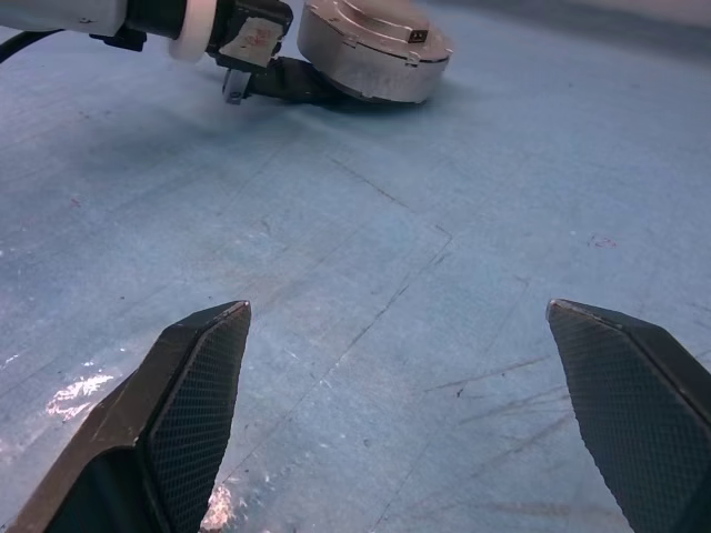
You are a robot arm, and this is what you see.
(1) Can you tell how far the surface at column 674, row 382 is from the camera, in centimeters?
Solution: That's 6.5 cm.
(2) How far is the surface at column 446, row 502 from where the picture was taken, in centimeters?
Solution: 11.2 cm.
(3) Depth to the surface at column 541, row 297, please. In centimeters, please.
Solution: Roughly 16.6 cm from the viewpoint.
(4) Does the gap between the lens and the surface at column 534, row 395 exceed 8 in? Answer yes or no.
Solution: No.
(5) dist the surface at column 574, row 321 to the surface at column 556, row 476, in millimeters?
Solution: Looks like 53 mm.
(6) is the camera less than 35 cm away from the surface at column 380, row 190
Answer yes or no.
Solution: Yes.
